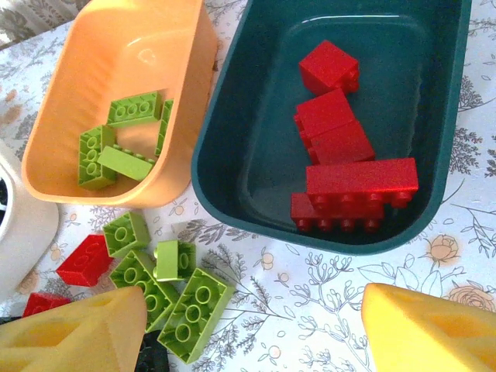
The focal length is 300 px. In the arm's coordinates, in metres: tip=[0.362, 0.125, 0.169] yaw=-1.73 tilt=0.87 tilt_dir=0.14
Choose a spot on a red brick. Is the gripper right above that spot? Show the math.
Red brick: pixel (84, 260)
Spot straight below the gripper: (318, 304)
Offset right in the image: about -0.206 m
Offset up in the image: about 0.040 m
Image right, in the arm's axes = (cos(yaw), sin(yaw)) = (cos(-1.73), sin(-1.73)) = (-0.159, -0.987)
Image up, in the arm's axes = (-sin(yaw), cos(yaw)) = (0.987, -0.159)
Move = offset right * image right + offset up * image up = -0.206 * (-0.159, -0.987) + 0.040 * (0.987, -0.159) = (0.072, 0.197) m
New position = tip + move = (0.362, 0.125) + (0.072, 0.197) = (0.434, 0.322) m
Length of the move = sqrt(0.072^2 + 0.197^2) = 0.210 m
Lined up (within 0.02 m)? 0.210 >= 0.02, so no
